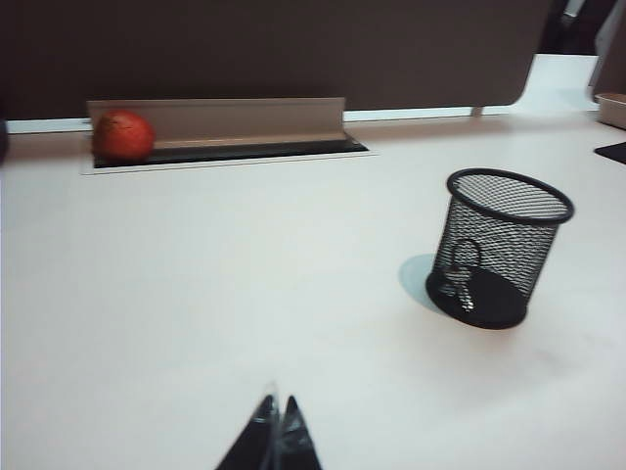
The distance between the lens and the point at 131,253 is 392 millimetres.
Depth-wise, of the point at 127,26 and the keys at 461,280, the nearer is the keys at 461,280.
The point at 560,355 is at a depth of 325 millimetres.
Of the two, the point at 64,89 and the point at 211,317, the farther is the point at 64,89.
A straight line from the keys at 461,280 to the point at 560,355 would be 87 millimetres long.
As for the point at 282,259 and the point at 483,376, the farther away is the point at 282,259.
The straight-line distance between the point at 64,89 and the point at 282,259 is 415 millimetres.
